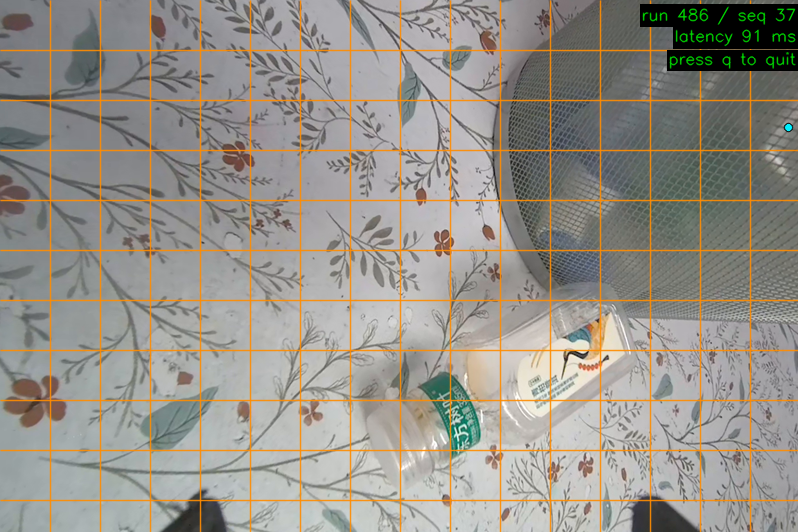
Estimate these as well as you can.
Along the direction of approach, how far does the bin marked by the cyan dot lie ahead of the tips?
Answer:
116 millimetres
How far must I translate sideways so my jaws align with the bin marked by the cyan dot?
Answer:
right 144 millimetres
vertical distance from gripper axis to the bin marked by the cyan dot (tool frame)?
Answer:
up 60 millimetres
